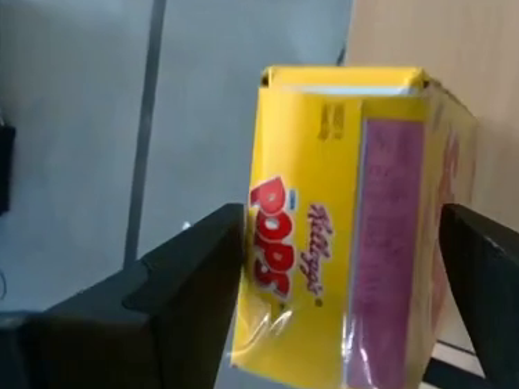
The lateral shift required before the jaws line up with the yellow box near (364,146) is 0.1 cm to the right.
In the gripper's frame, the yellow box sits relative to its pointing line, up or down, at 2.6 cm up.
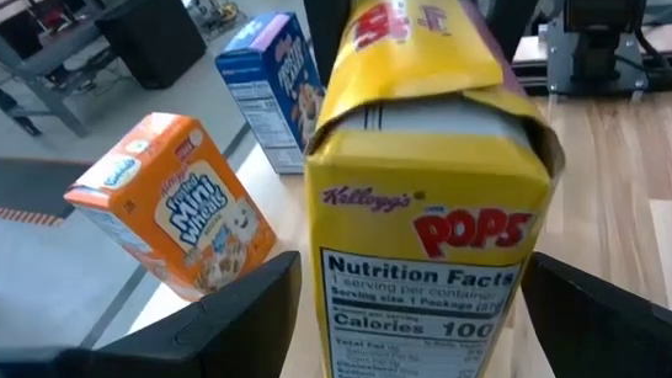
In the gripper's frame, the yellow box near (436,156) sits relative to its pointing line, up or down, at 4.2 cm up.
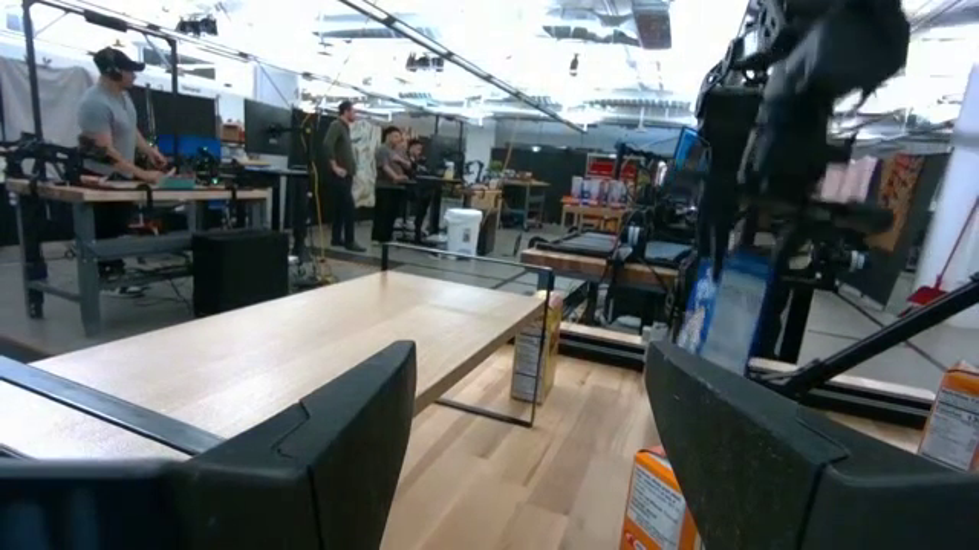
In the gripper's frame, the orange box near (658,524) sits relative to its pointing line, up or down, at 16.2 cm down.
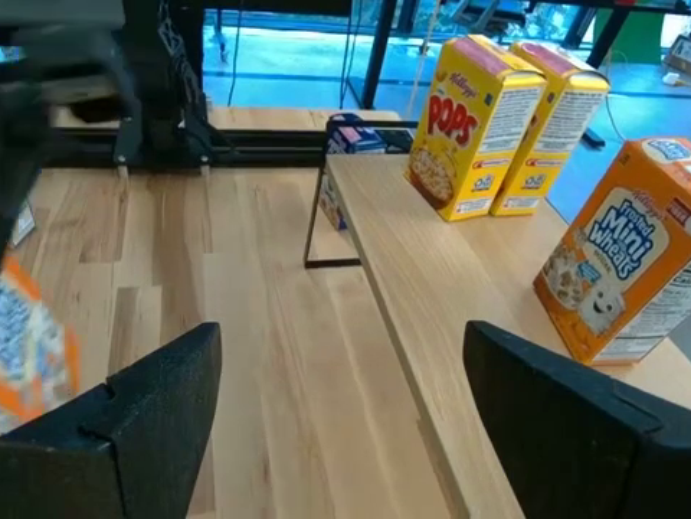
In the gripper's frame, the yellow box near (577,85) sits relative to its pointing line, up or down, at 5.5 cm up.
